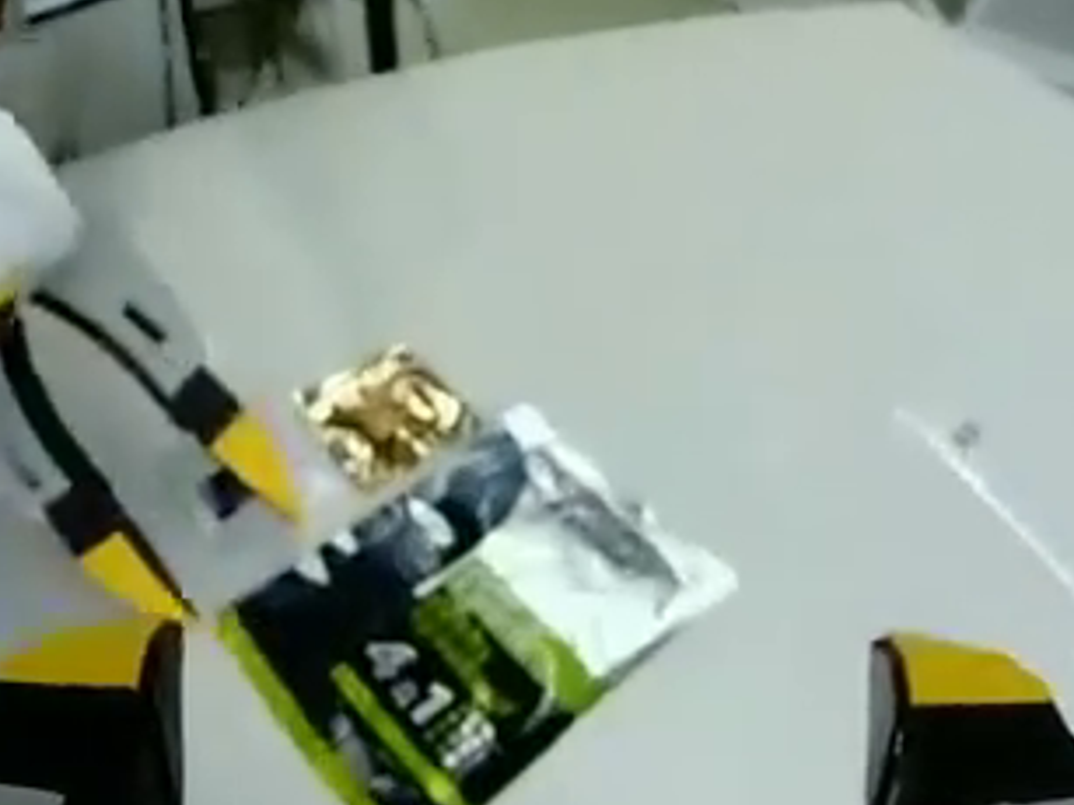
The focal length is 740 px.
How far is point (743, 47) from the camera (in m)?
0.652
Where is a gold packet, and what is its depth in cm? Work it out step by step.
Location: (386, 411)
Edges: (331, 448), (440, 378)
Apparent size = √((440 − 331)² + (448 − 378)²) = 130 px
True size ≈ 5.9 cm
Depth = focal length × true size / apparent size = 740 × 5.9 / 130 = 33.6 cm
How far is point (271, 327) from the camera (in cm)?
36.0
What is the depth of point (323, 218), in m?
0.431
